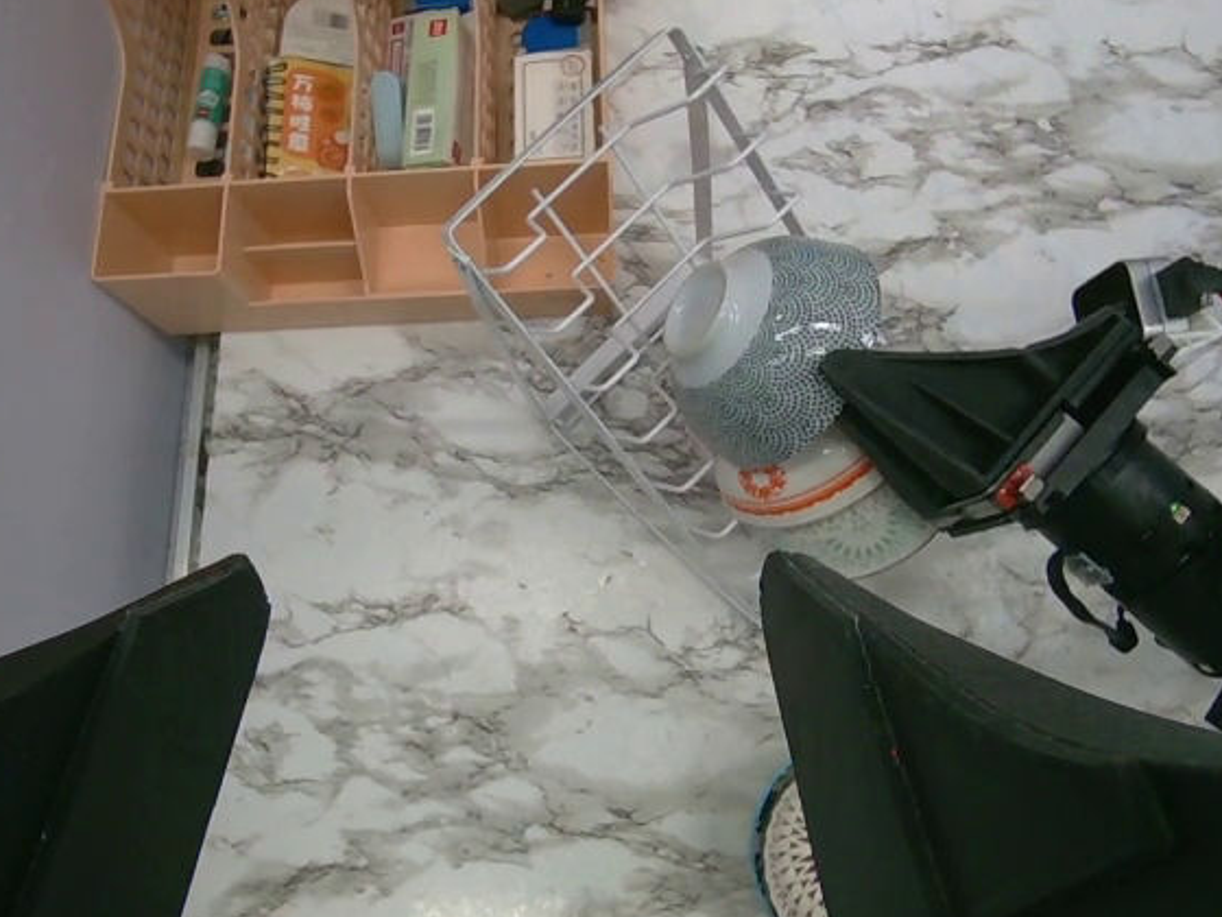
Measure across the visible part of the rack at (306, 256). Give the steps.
Actual size ≈ 26.6 cm
Edge pixels: (113, 133), (512, 113)
Size in pixels = √((512 − 113)² + (133 − 113)²) = 400 px
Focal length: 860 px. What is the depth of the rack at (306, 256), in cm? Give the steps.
Depth = focal length × actual size ÷ size in pixels = 860 × 26.6 ÷ 400 = 57.2 cm
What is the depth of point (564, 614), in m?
0.540
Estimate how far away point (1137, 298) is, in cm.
35.9
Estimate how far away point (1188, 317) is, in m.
0.353
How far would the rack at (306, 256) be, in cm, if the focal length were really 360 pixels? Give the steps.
Depth = focal length × actual size ÷ size in pixels = 360 × 26.6 ÷ 400 = 23.9 cm
